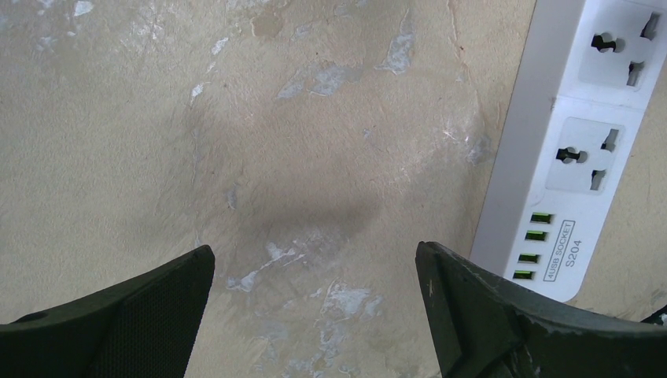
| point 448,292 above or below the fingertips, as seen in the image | below |
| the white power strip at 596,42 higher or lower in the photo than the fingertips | higher |
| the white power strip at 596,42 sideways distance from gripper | 121 millimeters to the right |
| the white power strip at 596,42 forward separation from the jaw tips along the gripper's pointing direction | 65 millimeters |
